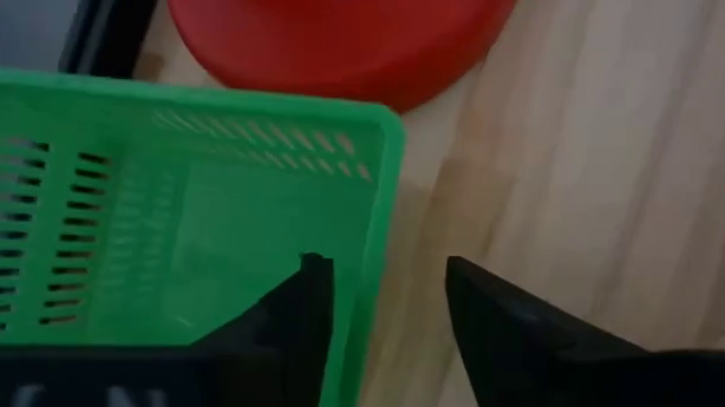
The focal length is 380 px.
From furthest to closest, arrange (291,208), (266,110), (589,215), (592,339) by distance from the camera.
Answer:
(291,208)
(589,215)
(266,110)
(592,339)

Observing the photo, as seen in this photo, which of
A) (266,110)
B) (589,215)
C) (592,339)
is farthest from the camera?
(589,215)

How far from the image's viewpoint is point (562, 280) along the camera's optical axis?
0.433 feet

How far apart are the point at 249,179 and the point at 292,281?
88 mm

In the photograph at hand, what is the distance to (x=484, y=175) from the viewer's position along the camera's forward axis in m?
0.143

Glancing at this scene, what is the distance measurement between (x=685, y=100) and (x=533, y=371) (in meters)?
0.123

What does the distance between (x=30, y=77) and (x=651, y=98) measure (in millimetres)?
205

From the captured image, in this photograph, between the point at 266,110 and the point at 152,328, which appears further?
the point at 152,328

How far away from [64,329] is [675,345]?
0.236 meters

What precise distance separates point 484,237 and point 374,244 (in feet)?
0.210

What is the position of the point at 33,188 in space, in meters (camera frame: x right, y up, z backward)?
(-0.128, 0.006, -0.147)

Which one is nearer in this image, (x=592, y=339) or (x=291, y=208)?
(x=592, y=339)

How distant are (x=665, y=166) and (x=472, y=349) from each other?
0.100 m

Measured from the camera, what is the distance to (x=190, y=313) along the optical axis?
161 millimetres

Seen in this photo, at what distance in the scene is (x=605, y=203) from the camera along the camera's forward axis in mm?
132

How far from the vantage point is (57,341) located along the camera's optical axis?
16.2 cm

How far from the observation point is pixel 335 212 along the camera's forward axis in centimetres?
15.2

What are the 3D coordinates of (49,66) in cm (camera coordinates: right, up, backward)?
(-15.8, 6.9, -19.3)

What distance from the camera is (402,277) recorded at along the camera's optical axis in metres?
0.145

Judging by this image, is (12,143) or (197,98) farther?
(12,143)

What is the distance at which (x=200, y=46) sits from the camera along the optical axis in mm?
153

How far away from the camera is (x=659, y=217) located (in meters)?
0.128

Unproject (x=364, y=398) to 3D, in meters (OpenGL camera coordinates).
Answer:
(0.001, -0.074, -0.143)
